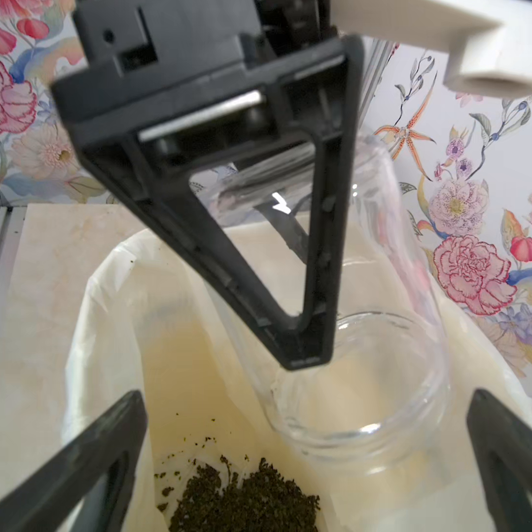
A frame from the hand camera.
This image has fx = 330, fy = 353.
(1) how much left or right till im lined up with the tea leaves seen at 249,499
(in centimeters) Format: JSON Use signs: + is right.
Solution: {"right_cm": -6.3}
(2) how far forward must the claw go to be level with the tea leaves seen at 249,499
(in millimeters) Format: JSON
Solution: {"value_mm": 134}
